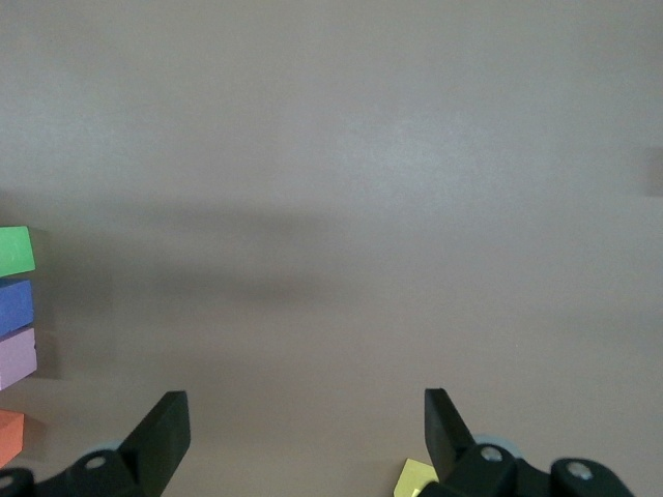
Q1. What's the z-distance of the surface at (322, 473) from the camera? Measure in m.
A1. 0.567 meters.

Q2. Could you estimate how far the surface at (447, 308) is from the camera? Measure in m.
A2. 0.523 meters.

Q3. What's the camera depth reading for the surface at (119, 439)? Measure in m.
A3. 0.567 meters.

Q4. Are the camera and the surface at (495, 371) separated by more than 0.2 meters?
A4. Yes.

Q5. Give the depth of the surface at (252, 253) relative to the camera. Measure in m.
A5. 0.519 meters.

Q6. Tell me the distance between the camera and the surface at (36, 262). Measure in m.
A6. 0.530 meters.

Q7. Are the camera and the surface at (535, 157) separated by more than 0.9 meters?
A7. No.

